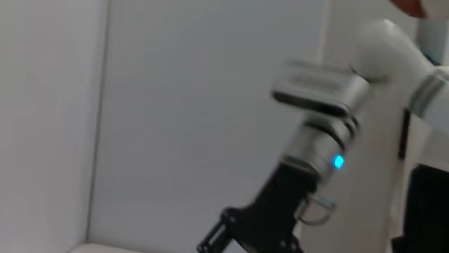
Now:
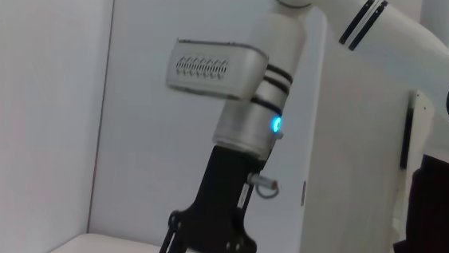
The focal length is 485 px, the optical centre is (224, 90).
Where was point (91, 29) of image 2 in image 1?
[86, 41]
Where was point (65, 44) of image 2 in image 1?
[60, 60]
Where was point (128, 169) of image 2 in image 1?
[126, 179]
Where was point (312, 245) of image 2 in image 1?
[311, 236]
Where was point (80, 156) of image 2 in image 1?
[79, 169]
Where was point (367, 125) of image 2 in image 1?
[365, 116]
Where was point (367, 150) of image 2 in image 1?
[365, 141]
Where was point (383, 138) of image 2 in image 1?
[381, 129]
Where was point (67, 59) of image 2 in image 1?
[62, 75]
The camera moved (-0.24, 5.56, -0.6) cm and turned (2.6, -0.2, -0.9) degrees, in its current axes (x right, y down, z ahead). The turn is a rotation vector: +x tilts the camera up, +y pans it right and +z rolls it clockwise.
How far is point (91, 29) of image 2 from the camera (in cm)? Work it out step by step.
Match in image 1: (86, 41)
Lens distortion: small
Corrected for the turn = (86, 41) rotated by (-2.6, 0.2, 0.9) degrees = (89, 61)
Disparity in y = 61 - 29 = 32 px
Pixels from centre = 61 - 90 = -29 px
Depth = (focal length * move down - pixels from centre * move ahead) / disparity = (485 * 5.56 - (-29) * (-0.6)) / 32 = (2696.6 - 17.4) / 32 = 2679.2 / 32 = 83.7 cm
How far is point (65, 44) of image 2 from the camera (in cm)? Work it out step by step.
Match in image 1: (60, 60)
Lens distortion: small
Corrected for the turn = (60, 60) rotated by (-2.6, 0.2, 0.9) degrees = (63, 80)
Disparity in y = 80 - 44 = 36 px
Pixels from centre = 80 - 90 = -10 px
Depth = (focal length * move down - pixels from centre * move ahead) / disparity = (485 * 5.56 - (-10) * (-0.6)) / 36 = (2696.6 - 6) / 36 = 2690.6 / 36 = 74.7 cm
